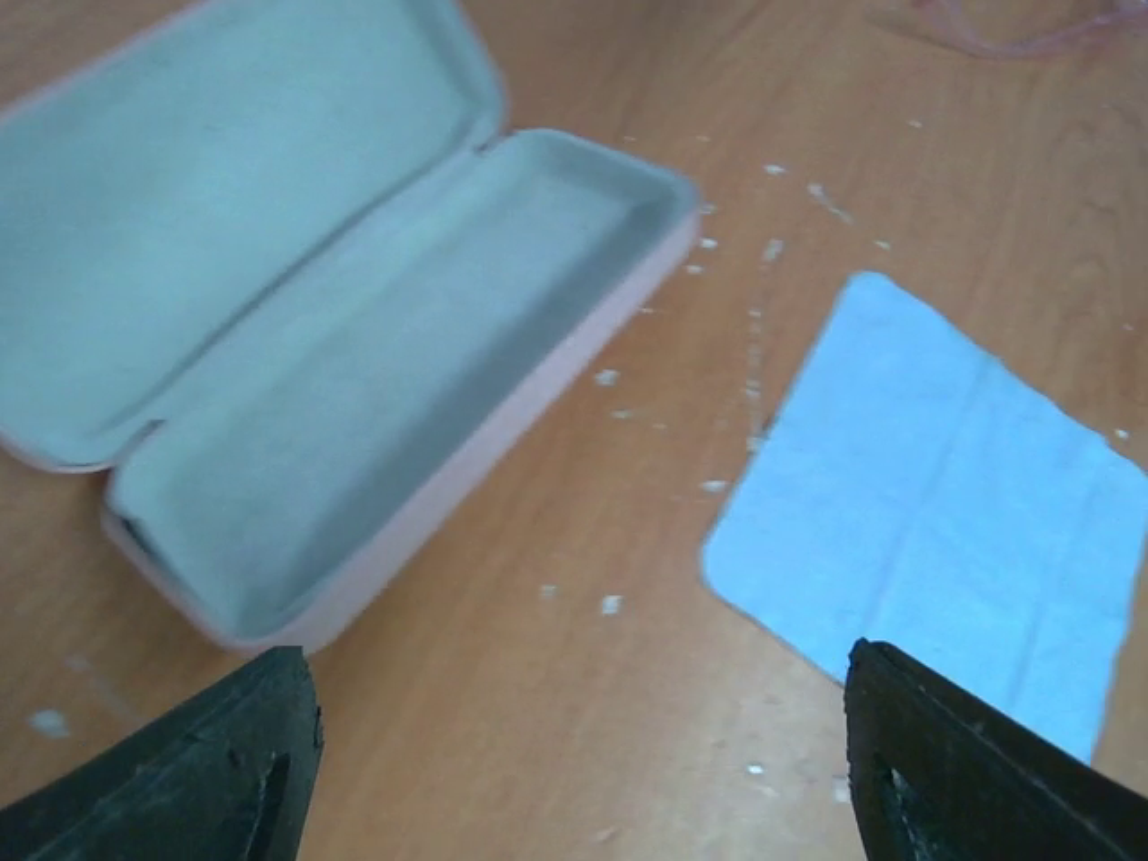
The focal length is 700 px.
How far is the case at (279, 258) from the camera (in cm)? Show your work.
True span ≈ 15.9 cm
Endpoints: (86, 471), (477, 41)
Span in the image = √((477 - 86)² + (471 - 41)²) = 581 px
Depth = focal length · true span / span in the image = 700 · 15.9 / 581 = 19.2 cm
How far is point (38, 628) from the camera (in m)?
0.162
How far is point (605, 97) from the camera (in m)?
0.247
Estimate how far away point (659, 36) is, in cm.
26.1
